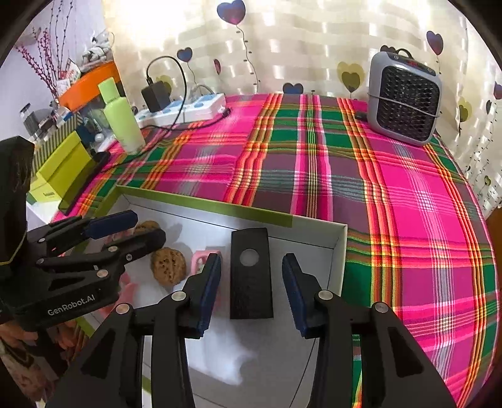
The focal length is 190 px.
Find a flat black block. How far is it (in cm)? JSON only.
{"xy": [251, 276], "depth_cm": 11.8}
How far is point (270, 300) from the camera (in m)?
0.107
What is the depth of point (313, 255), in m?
0.141
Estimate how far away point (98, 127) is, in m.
0.403
